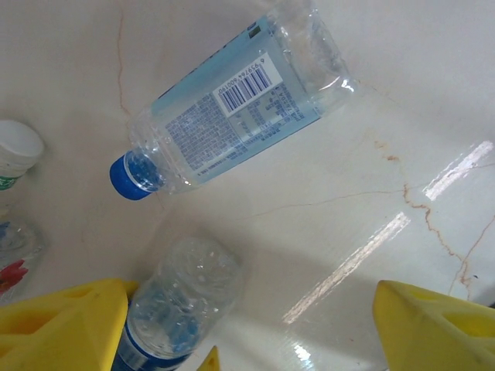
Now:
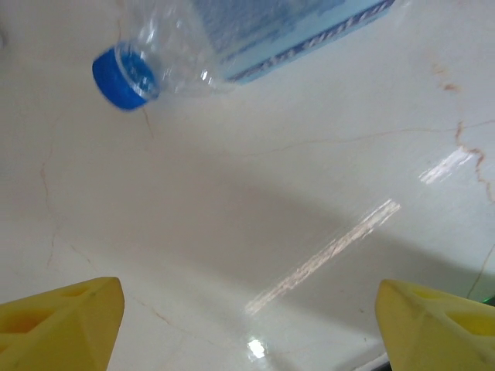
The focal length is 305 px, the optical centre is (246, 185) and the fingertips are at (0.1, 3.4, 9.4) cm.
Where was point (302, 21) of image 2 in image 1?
[252, 144]
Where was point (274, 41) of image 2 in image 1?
[234, 158]
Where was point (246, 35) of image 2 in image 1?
[212, 158]
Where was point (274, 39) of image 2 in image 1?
[233, 158]
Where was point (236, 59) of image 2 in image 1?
[208, 171]
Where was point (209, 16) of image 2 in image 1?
[184, 147]
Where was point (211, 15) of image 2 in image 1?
[185, 146]
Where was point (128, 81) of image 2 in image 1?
[134, 182]
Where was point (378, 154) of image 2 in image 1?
[343, 213]
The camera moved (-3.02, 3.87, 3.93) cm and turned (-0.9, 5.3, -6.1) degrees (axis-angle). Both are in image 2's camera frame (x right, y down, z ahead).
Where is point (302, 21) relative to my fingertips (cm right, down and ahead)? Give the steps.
In image 1: (252, 144)
Lens distortion: small
With the camera's turn undone = (252, 144) rotated by (0.9, -5.3, 6.1) degrees = (228, 138)
Disparity in y = 138 - 21 = 117 px
Pixels from centre = 138 - 185 = -47 px
Depth = (focal length * move down - pixels from centre * move ahead) / disparity = (305 * 3.87 - (-47) * 3.93) / 117 = (1180.35 - (-184.71)) / 117 = 1365.06 / 117 = 11.7 cm
Right of the camera = (x - centre x) * depth / focal length = (302 - 246) * 11.7 / 305 = 2.1 cm
Down from the camera = (y - centre y) * depth / focal length = (21 - 185) * 11.7 / 305 = -6.3 cm
Offset = (right, down, depth) - fingertips = (2.1, -6.3, 11.7) - (0.1, 3.4, 9.4) = (2.0, -9.7, 2.3) cm
Between the fingers? no
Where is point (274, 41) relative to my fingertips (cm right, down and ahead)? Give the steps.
In image 1: (234, 158)
Lens distortion: small
With the camera's turn undone = (234, 158) rotated by (0.9, -5.3, 6.1) degrees = (209, 150)
Disparity in y = 150 - 41 = 109 px
Pixels from centre = 150 - 185 = -35 px
Depth = (focal length * move down - pixels from centre * move ahead) / disparity = (305 * 3.87 - (-35) * 3.93) / 109 = (1180.35 - (-137.55)) / 109 = 1317.9 / 109 = 12.1 cm
Right of the camera = (x - centre x) * depth / focal length = (274 - 246) * 12.1 / 305 = 1.1 cm
Down from the camera = (y - centre y) * depth / focal length = (41 - 185) * 12.1 / 305 = -5.7 cm
Offset = (right, down, depth) - fingertips = (1.1, -5.7, 12.1) - (0.1, 3.4, 9.4) = (1.0, -9.1, 2.7) cm
Between the fingers? no
